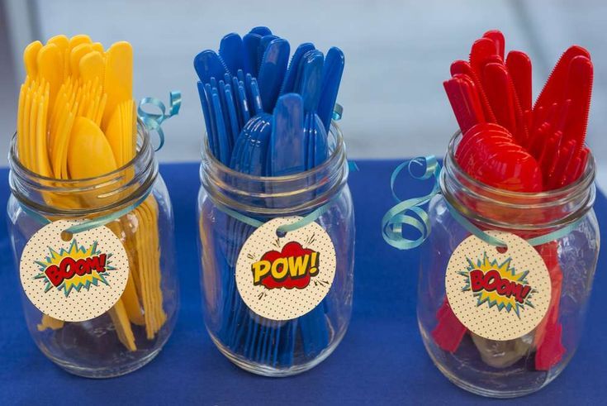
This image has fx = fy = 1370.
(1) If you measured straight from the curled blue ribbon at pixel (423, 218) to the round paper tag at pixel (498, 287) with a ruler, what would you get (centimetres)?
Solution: 5.2
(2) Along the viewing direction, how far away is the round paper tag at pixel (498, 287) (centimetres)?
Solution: 64.2
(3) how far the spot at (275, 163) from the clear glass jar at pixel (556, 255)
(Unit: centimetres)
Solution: 14.1
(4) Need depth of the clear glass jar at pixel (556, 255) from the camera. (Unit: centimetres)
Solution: 64.6
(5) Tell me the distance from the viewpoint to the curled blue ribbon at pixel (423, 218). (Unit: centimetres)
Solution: 66.7
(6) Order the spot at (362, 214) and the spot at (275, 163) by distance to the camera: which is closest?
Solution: spot at (275, 163)
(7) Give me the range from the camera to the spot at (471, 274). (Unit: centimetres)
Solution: 64.2
